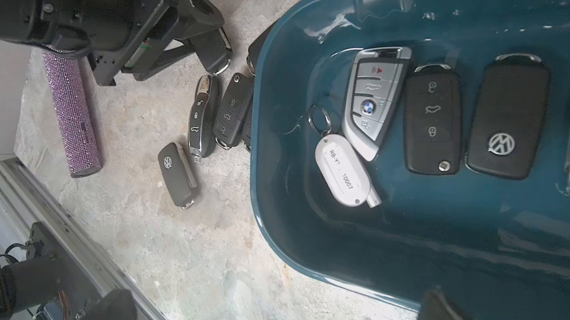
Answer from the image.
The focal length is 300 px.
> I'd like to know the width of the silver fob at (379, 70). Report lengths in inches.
1.4 in
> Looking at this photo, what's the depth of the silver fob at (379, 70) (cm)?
21.5 cm
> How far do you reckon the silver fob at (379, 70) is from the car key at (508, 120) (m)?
0.082 m
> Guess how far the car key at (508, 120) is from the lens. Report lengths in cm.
17.3 cm
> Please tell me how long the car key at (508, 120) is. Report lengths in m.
0.072 m
